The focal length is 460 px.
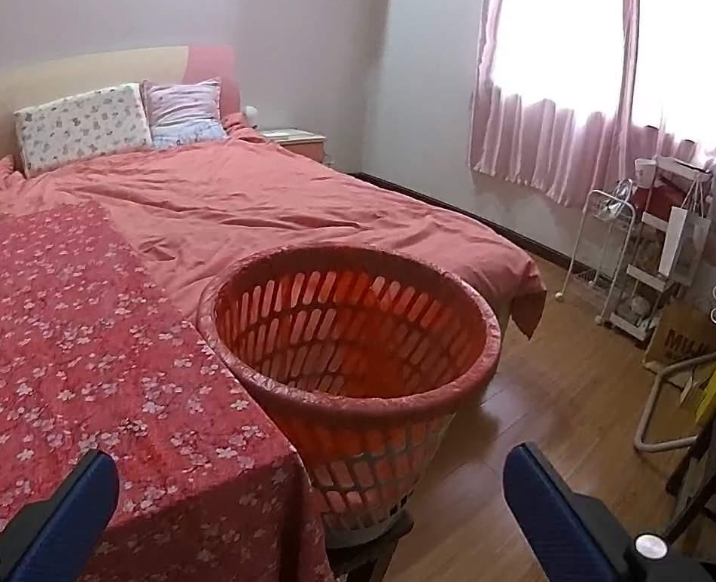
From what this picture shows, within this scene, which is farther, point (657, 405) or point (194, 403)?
point (657, 405)

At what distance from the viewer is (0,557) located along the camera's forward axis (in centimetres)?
5.4

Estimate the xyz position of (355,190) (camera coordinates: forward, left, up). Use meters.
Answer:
(1.622, 0.005, 0.355)

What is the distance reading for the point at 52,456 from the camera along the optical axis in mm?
209

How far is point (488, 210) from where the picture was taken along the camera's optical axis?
2.731 metres

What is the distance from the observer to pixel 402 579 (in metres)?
0.834

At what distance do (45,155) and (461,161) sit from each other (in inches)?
90.82

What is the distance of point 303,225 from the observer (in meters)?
1.282

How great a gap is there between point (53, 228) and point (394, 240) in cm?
81.4

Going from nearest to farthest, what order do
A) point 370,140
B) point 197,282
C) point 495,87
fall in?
point 197,282, point 495,87, point 370,140

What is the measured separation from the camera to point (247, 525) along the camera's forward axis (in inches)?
9.38

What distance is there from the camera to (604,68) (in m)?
1.872

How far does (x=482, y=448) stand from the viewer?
3.945ft

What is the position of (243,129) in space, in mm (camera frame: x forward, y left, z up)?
(2346, 597, 875)

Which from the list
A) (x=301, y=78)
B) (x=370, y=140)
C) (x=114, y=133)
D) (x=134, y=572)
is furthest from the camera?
(x=370, y=140)

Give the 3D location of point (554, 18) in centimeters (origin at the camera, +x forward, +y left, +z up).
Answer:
(198.8, -105.8, 143.2)

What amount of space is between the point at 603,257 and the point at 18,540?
2.523 meters

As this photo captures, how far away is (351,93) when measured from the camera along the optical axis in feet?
10.136

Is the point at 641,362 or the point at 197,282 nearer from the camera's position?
the point at 197,282

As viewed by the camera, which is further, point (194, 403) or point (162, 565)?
point (194, 403)

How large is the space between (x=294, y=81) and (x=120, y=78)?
1.143 metres

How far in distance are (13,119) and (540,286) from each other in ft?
7.634

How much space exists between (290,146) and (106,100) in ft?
3.438
